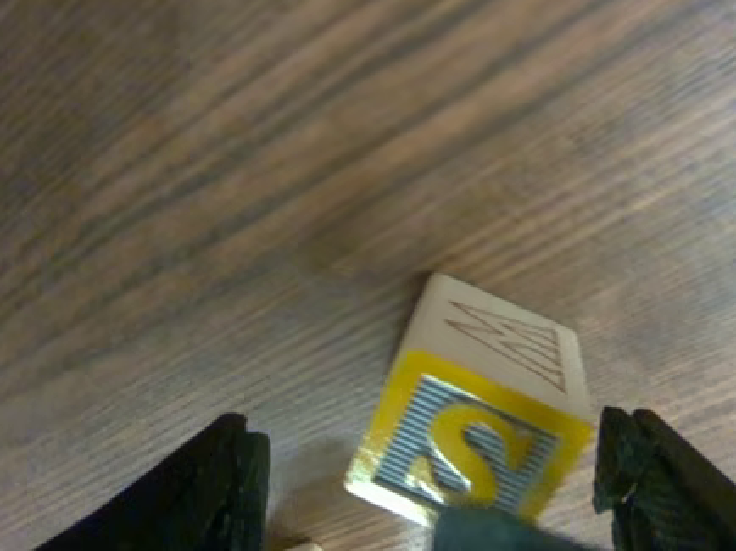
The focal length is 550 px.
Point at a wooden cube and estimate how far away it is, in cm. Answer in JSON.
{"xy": [480, 431], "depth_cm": 8.3}
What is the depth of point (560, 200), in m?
0.101
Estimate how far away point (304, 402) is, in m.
0.125
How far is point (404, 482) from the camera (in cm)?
8.8
